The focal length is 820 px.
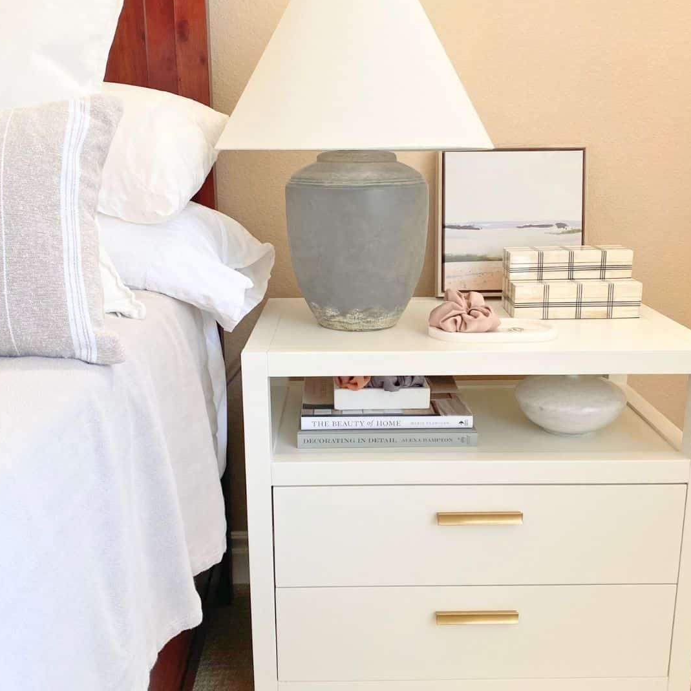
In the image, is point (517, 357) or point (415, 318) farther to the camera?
point (415, 318)

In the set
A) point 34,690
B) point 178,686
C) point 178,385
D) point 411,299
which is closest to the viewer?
point 34,690

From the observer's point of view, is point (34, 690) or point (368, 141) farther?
point (368, 141)

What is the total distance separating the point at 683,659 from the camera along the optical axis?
1265 millimetres

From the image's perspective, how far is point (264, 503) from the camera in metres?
1.20

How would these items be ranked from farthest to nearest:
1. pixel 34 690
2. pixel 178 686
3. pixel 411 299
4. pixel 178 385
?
pixel 411 299
pixel 178 686
pixel 178 385
pixel 34 690

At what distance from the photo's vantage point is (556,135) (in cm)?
159

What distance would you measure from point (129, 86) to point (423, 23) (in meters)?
0.49

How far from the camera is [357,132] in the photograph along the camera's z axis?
1.11 metres

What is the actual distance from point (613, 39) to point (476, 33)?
0.26 meters

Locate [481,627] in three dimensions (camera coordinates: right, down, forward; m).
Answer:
(0.21, 0.43, 1.24)

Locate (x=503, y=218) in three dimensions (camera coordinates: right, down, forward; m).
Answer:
(0.30, -0.24, 1.57)

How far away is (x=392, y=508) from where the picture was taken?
3.94 feet

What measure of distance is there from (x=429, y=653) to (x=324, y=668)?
16cm

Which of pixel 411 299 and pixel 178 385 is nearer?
pixel 178 385

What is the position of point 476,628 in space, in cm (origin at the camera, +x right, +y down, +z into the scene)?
(20, 43, 124)

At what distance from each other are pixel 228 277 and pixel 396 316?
27 centimetres

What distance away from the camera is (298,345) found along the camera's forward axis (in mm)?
1198

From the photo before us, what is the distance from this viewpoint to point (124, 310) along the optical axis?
1037 millimetres

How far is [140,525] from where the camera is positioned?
2.92ft

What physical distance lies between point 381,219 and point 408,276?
0.36 feet

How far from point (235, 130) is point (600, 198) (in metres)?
0.80

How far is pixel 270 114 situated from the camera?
115 cm
